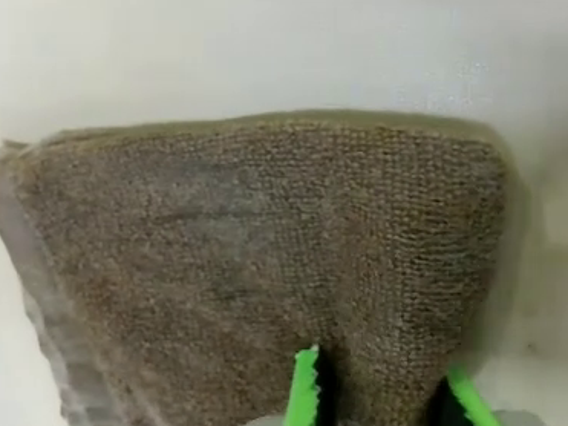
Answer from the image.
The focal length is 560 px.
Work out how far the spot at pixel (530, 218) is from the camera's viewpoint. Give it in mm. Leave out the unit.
124
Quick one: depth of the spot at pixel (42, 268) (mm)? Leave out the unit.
173
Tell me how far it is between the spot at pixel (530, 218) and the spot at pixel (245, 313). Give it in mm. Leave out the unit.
78
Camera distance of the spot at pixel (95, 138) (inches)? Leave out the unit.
6.0
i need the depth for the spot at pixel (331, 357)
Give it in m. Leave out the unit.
0.146
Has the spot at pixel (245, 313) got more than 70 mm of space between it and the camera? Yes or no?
Yes.
